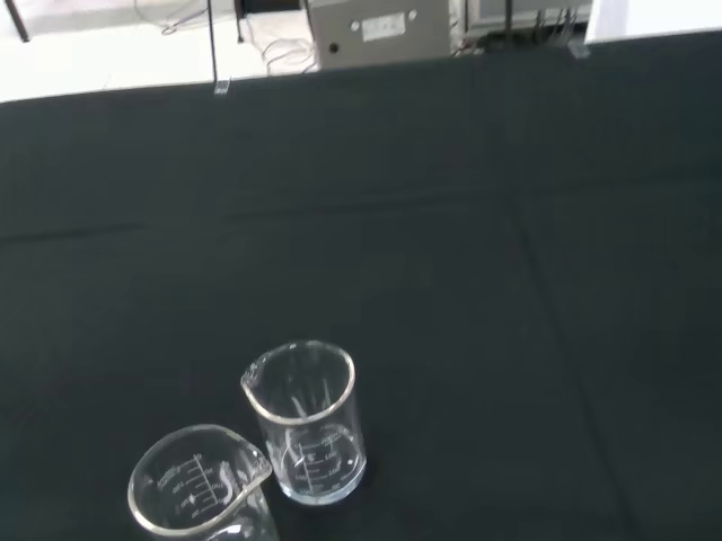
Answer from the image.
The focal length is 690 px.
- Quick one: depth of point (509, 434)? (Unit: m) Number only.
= 0.492
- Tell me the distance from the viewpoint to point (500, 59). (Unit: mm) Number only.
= 950
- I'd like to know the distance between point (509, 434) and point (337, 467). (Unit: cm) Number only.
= 13.0
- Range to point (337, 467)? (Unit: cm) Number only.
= 44.3
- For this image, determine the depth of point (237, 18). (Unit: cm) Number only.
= 299.3
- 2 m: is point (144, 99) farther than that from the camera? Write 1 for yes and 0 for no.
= 0
